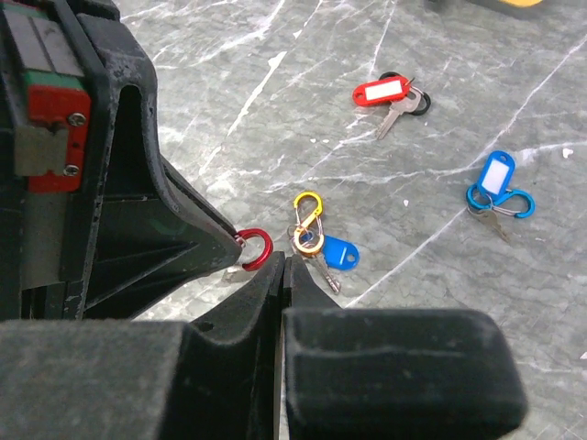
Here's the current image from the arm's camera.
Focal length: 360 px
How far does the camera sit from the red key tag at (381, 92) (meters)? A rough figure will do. 0.31
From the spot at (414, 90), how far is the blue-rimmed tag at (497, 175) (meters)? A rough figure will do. 0.10
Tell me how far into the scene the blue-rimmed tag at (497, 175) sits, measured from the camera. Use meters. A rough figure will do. 0.28
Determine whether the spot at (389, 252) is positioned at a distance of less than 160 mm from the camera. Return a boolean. False
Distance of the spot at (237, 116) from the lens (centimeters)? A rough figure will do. 32
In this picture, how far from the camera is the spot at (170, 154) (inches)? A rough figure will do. 12
